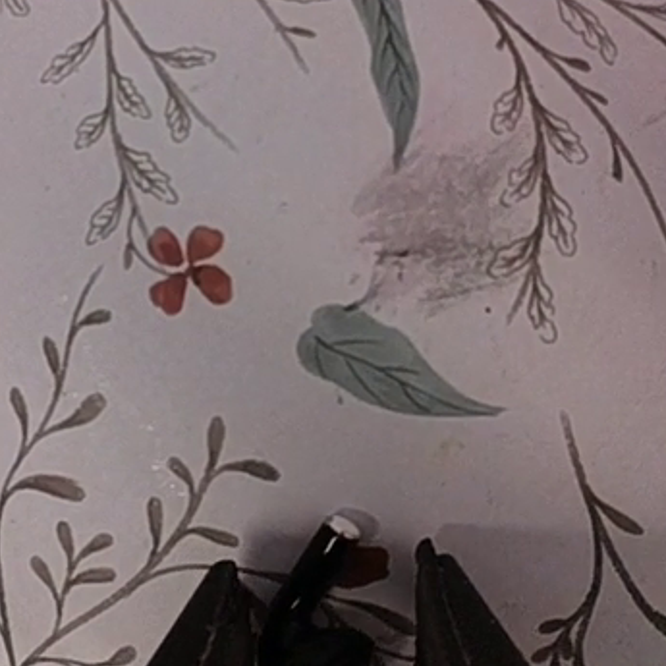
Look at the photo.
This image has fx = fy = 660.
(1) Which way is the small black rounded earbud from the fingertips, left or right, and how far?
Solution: 4 mm left
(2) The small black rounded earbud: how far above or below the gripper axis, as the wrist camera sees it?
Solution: 11 mm down
